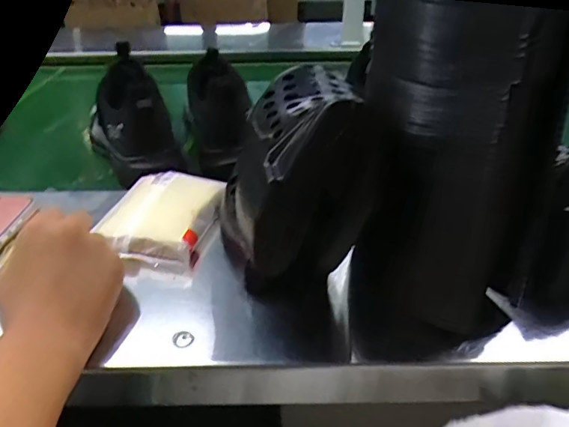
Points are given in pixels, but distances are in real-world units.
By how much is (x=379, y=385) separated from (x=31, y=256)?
24.4cm

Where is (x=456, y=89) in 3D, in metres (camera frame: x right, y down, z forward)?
(0.099, -0.072, 0.272)

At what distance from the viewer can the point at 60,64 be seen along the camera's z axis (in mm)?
948

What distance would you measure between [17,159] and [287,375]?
0.585 meters

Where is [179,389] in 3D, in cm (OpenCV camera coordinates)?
(-7.0, 11.7, 31.3)

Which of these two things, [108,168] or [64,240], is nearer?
[64,240]

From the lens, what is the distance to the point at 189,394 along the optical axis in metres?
0.315

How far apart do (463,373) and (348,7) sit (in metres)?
0.757

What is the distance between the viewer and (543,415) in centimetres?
26.8

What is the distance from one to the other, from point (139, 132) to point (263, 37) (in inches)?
20.54

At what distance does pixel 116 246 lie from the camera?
0.392 metres

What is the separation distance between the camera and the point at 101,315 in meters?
0.317

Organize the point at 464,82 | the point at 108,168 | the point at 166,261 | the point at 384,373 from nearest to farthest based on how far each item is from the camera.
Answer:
the point at 464,82 < the point at 384,373 < the point at 166,261 < the point at 108,168

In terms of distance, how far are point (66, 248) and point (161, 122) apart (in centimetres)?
27.2

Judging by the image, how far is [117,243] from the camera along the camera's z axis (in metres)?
0.392

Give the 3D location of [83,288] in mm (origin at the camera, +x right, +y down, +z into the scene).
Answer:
(-134, 50, 312)

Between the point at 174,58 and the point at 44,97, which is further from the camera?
the point at 44,97

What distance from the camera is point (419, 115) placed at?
300 millimetres

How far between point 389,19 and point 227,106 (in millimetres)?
271

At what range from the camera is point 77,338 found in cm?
29.4

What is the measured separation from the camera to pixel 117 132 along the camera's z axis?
0.542 meters

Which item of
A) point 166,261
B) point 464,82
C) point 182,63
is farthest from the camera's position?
point 182,63
